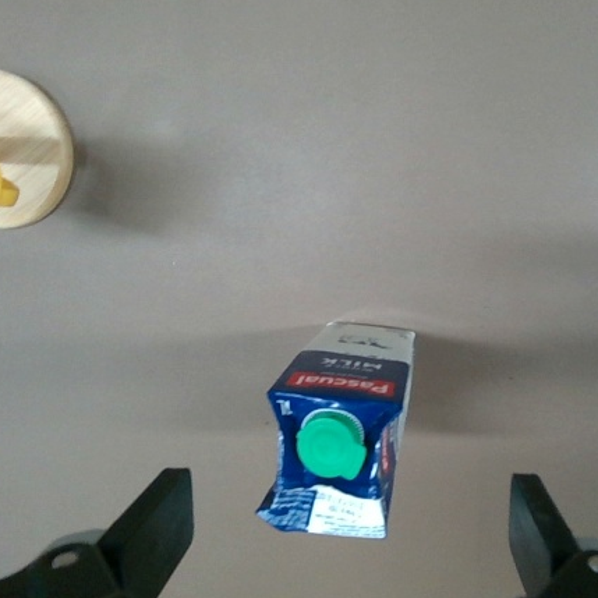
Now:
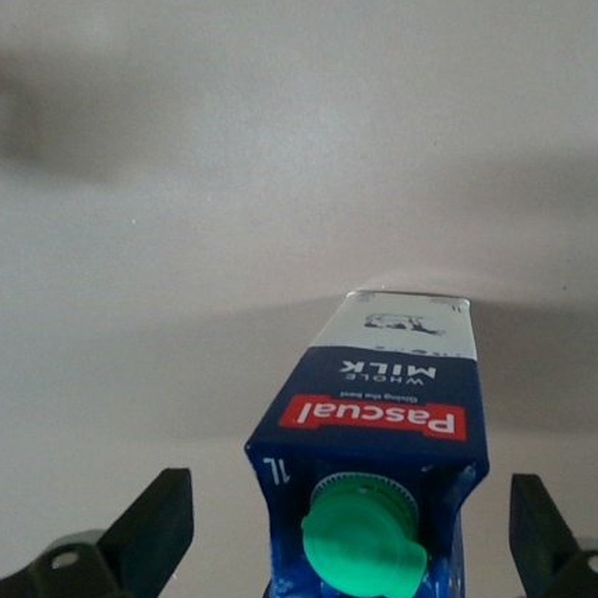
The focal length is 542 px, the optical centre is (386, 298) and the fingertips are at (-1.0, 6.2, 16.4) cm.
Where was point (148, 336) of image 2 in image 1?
[172, 348]
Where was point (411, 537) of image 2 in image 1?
[358, 443]
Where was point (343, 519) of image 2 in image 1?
[320, 432]
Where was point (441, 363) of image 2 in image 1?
[385, 362]
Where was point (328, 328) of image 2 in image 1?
[314, 341]
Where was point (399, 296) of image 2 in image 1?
[364, 326]
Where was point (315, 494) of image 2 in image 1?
[305, 420]
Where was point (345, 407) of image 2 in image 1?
[324, 378]
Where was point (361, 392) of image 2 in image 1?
[334, 372]
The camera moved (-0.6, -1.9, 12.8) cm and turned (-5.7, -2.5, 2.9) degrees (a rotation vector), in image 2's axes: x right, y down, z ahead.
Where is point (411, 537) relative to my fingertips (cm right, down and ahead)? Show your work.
Same point in image 1: (358, 443)
Lens distortion: small
Corrected for the turn = (358, 443) rotated by (5.7, 2.5, -2.9) degrees = (388, 387)
Parallax in y = 387 − 537 = -150 px
Pixels from centre = 387 − 298 = 89 px
Depth = (focal length × move down − pixels from centre × move ahead) ÷ parallax = (542 × (-1.9) − 89 × 12.8) ÷ (-150) = (-1029.8 − 1139.2) ÷ (-150) = -2169 ÷ (-150) = 14.5 cm
Right of the camera = (x − centre x) × depth ÷ focal length = (411 − 386) × 14.5 ÷ 542 = 0.7 cm
Down from the camera = (y − centre y) × depth ÷ focal length = (537 − 298) × 14.5 ÷ 542 = 6.4 cm
From the fingertips = (right, down, depth) − fingertips = (0.7, 6.4, 14.5) − (-1.0, 6.2, 16.4) = (1.7, 0.2, -1.9) cm
Is that point where the fingertips would close? yes
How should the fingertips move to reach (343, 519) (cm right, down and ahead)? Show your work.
Same point in image 1: (320, 432)
Lens distortion: small
Corrected for the turn = (320, 432) rotated by (5.7, 2.5, -2.9) degrees = (350, 378)
Parallax in y = 378 − 519 = -141 px
Pixels from centre = 378 − 298 = 80 px
Depth = (focal length × move down − pixels from centre × move ahead) ÷ parallax = (542 × (-1.9) − 80 × 12.8) ÷ (-141) = (-1029.8 − 1024) ÷ (-141) = -2053.8 ÷ (-141) = 14.6 cm
Right of the camera = (x − centre x) × depth ÷ focal length = (343 − 386) × 14.6 ÷ 542 = -1.2 cm
Down from the camera = (y − centre y) × depth ÷ focal length = (519 − 298) × 14.6 ÷ 542 = 6.0 cm
From the fingertips = (right, down, depth) − fingertips = (-1.2, 6.0, 14.6) − (-1.0, 6.2, 16.4) = (-0.2, -0.2, -1.8) cm
Is that point where the fingertips would close? yes
